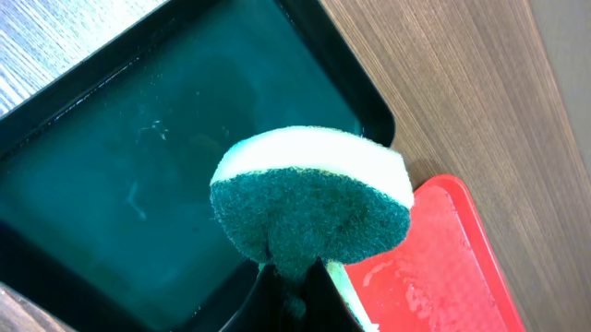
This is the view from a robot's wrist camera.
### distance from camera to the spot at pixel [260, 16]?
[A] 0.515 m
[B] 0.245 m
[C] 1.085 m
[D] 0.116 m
B

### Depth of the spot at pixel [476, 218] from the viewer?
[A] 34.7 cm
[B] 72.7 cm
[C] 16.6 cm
A

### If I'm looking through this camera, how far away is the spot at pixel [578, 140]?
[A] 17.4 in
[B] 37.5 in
A

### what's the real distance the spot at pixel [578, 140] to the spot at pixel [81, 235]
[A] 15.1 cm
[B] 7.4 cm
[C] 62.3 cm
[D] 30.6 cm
C

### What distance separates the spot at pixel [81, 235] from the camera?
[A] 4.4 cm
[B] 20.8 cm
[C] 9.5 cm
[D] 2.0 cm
B

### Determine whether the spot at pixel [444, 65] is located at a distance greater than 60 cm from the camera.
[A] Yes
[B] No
B

